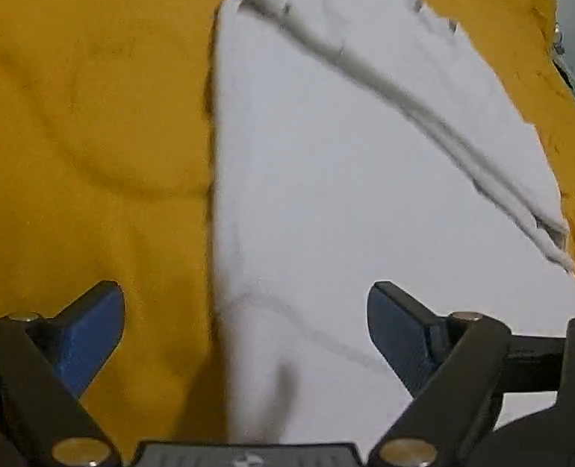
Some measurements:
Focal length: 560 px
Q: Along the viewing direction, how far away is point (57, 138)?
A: approximately 0.196 m
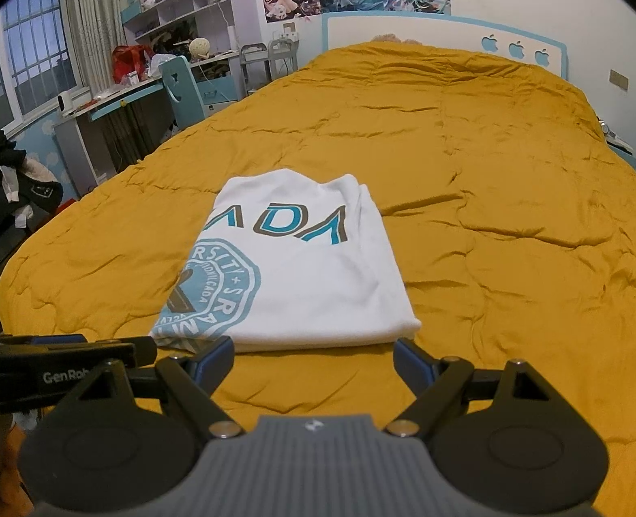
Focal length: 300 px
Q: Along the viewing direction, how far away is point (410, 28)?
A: approximately 1.425 m
